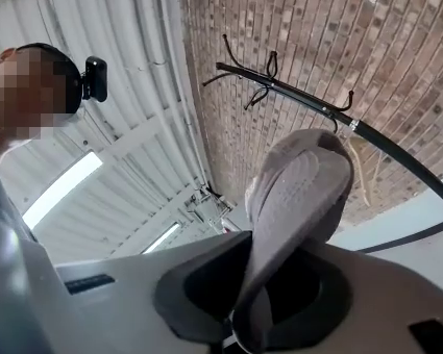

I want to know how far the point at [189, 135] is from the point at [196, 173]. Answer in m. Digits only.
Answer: 1.06
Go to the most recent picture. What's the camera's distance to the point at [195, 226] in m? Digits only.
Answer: 4.59
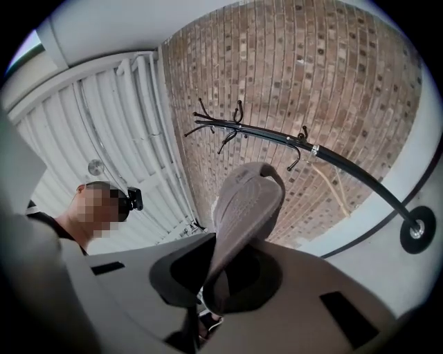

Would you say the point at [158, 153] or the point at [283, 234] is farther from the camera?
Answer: point at [158, 153]
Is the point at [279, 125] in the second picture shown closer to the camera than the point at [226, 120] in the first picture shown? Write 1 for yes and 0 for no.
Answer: 1
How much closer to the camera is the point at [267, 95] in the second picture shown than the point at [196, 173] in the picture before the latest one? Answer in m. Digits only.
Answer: 2.68
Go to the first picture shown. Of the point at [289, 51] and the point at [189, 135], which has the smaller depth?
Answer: point at [289, 51]
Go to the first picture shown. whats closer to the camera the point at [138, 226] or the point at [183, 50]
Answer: point at [183, 50]
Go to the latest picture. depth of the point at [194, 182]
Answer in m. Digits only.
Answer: 1.92
